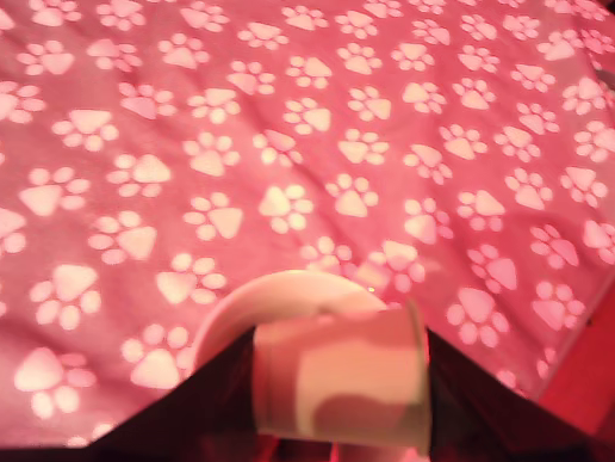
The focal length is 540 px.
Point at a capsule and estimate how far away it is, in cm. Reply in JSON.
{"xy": [340, 374], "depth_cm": 10.9}
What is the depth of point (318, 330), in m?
0.12
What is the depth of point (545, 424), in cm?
8.1
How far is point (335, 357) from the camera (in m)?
0.11
